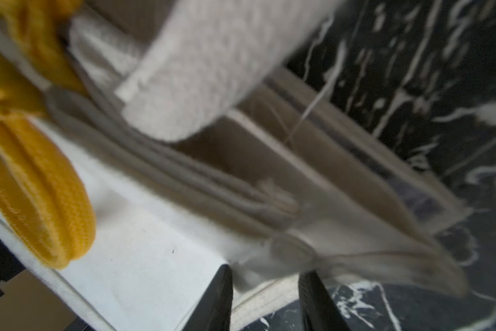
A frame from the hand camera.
the fabric at x=21, y=171 fingertip range ... 9.9 cm
